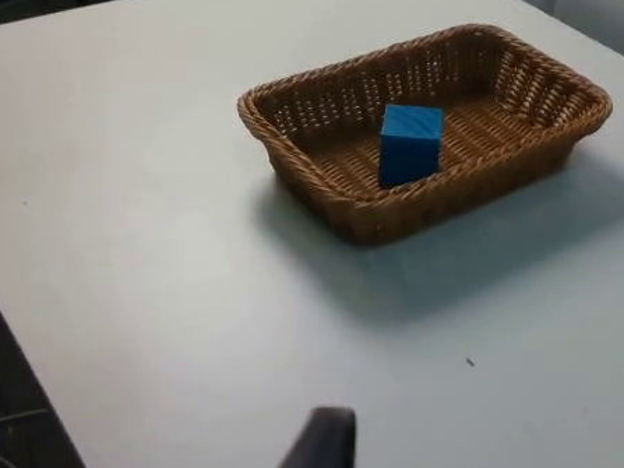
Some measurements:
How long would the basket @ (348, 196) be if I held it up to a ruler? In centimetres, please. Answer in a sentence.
I make the basket @ (348, 196) about 29.8 cm.
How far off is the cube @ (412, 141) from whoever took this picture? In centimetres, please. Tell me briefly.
70.0 cm, roughly.
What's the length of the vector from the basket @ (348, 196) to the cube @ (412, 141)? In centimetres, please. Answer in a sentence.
That's roughly 9.8 cm.
